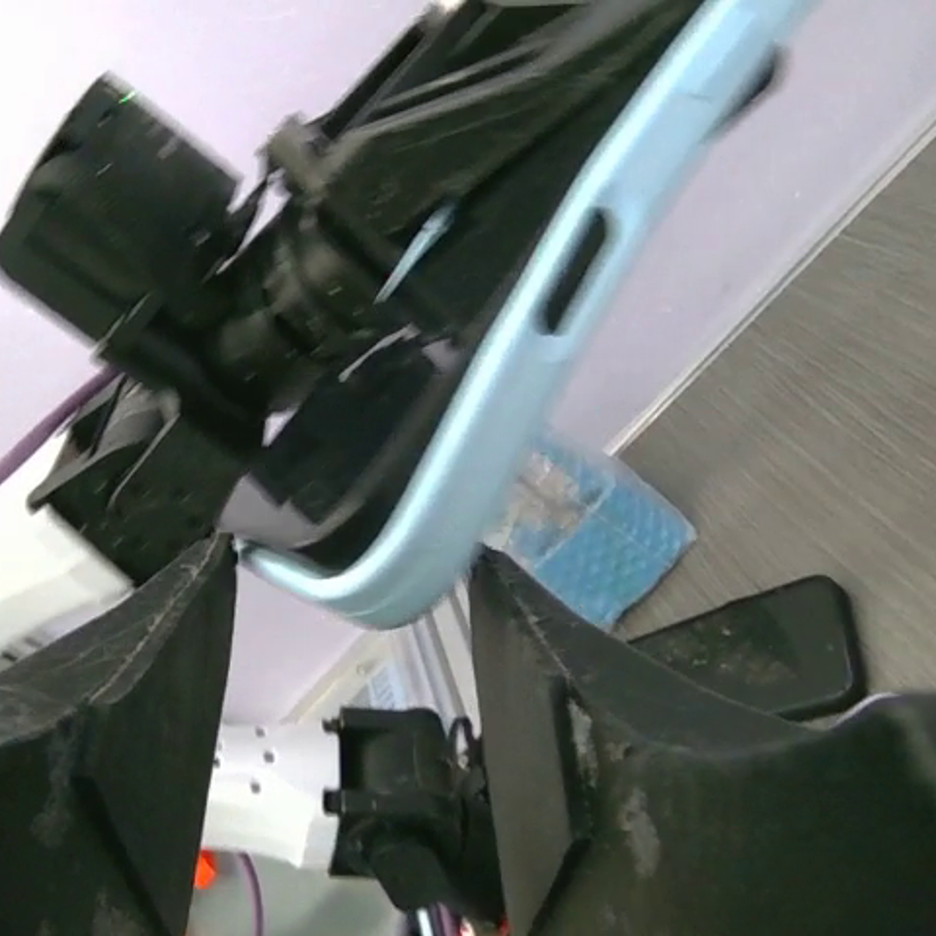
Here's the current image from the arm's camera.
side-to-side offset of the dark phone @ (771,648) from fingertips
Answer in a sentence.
The left/right gap between the gripper fingers and the dark phone @ (771,648) measures 21.8cm to the right.

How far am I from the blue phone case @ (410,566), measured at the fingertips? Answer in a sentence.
The blue phone case @ (410,566) sits 4.5cm from the gripper's fingertips.

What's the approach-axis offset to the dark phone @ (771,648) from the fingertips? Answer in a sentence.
In the pointing direction, the distance still to close between the jaws and the dark phone @ (771,648) is 12.9cm.

